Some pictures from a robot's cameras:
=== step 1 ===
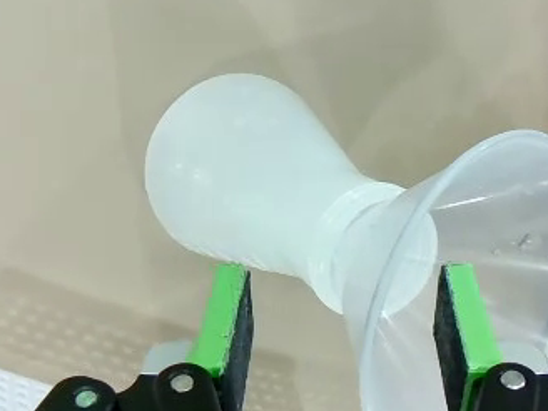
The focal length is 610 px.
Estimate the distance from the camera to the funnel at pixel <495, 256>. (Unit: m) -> The distance from the camera to the funnel at pixel <495, 256> comes out to 0.191 m.
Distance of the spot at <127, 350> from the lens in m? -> Judging by eye, the spot at <127, 350> is 0.350 m from the camera.
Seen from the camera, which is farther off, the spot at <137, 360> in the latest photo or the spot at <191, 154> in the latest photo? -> Of the spot at <137, 360> in the latest photo and the spot at <191, 154> in the latest photo, the more distant from the viewpoint is the spot at <137, 360> in the latest photo.
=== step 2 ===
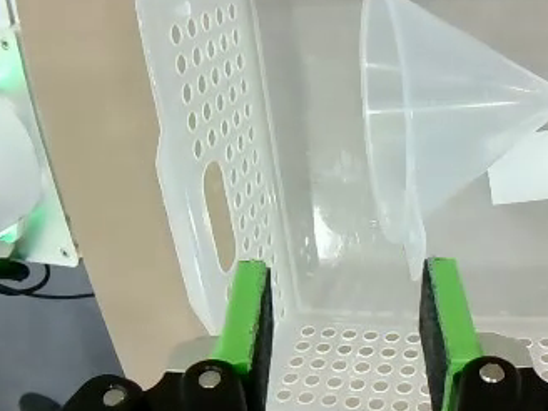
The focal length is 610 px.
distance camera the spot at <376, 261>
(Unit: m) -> The distance from the camera to the spot at <376, 261> is 0.316 m.
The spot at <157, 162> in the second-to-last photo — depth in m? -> The z-distance from the camera to the spot at <157, 162> in the second-to-last photo is 0.316 m.
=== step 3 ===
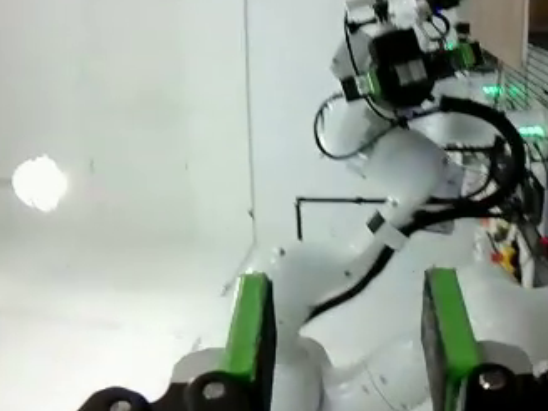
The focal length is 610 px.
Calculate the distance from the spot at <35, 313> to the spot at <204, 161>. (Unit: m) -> The distance separating the spot at <35, 313> and the spot at <204, 161> is roughly 1.779 m.
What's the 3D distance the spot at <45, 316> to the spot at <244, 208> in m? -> Taking depth into account, the spot at <45, 316> and the spot at <244, 208> are 1.839 m apart.
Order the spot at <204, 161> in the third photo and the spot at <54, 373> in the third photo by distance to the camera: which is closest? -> Between the spot at <54, 373> in the third photo and the spot at <204, 161> in the third photo, the nearer to the camera turns out to be the spot at <54, 373> in the third photo.
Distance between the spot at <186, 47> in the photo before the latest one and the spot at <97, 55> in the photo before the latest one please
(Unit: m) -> Straight-line distance, the spot at <186, 47> in the photo before the latest one to the spot at <97, 55> in the photo before the latest one: 0.106 m.
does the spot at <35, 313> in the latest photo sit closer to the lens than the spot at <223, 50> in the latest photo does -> yep
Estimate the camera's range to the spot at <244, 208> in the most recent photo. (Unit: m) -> The spot at <244, 208> in the most recent photo sits 4.870 m from the camera.
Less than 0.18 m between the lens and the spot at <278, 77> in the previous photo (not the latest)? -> nope
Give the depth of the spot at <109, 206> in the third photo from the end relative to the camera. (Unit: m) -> The spot at <109, 206> in the third photo from the end sits 0.326 m from the camera.
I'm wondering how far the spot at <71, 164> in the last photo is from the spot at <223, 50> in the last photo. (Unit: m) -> The vector from the spot at <223, 50> in the last photo to the spot at <71, 164> in the last photo has a length of 1.568 m.
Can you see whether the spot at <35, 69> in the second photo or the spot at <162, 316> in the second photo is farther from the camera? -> Comparing how far the spot at <35, 69> in the second photo and the spot at <162, 316> in the second photo are from the camera, the farther is the spot at <162, 316> in the second photo.
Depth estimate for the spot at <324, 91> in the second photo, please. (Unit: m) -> Relative to the camera, the spot at <324, 91> in the second photo sits at a depth of 0.281 m.
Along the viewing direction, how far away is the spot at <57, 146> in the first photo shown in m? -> The spot at <57, 146> in the first photo shown has a depth from the camera of 0.308 m.
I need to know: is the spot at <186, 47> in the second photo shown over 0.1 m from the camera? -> yep
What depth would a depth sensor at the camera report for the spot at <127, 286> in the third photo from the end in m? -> The spot at <127, 286> in the third photo from the end appears at a camera distance of 0.341 m.
